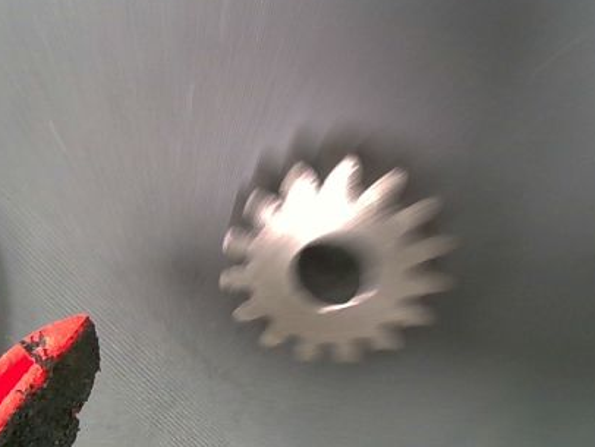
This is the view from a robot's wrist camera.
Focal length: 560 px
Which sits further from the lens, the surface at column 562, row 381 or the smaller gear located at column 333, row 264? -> Looks like the surface at column 562, row 381.
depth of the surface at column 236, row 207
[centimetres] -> Somewhere near 12.5 cm.
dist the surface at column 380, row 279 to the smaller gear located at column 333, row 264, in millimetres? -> Close to 16 mm.
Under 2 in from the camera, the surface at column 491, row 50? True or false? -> False.
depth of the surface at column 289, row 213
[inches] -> The depth is 4.1 in.
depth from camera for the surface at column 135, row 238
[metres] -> Somewhere near 0.129 m.
